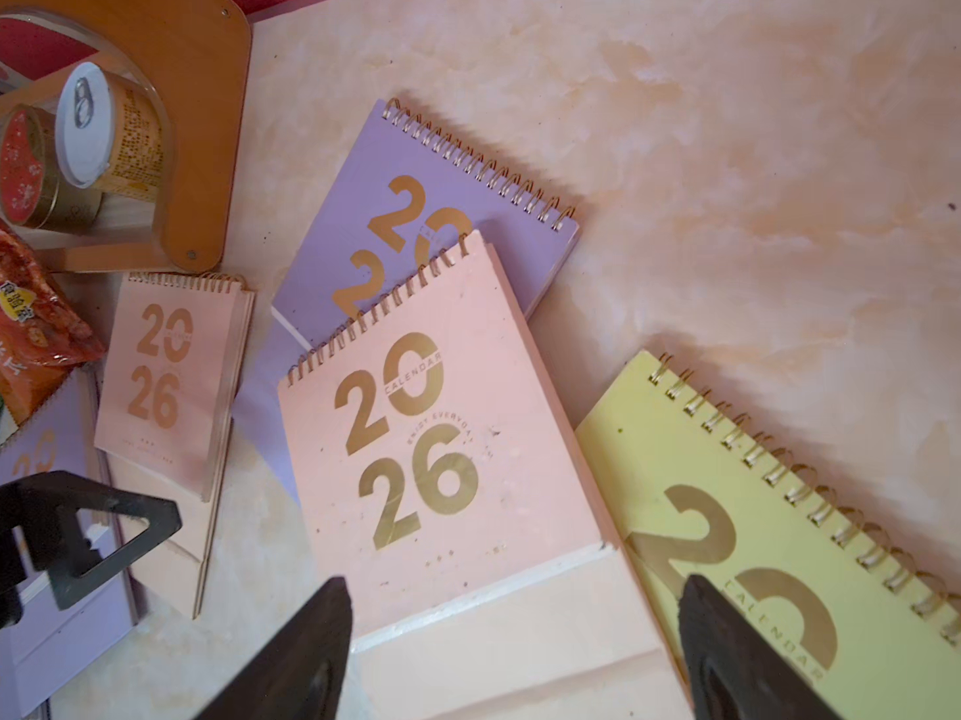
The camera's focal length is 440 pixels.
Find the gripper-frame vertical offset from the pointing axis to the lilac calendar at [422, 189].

up 0.055 m

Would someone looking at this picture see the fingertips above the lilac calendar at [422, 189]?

no

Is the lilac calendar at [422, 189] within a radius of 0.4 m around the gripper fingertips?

yes

